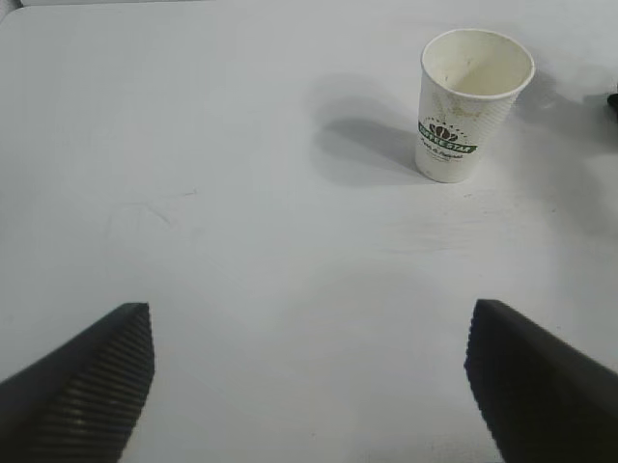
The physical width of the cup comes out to 8 centimeters.
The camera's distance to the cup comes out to 37 centimeters.
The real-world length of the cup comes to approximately 13 centimeters.
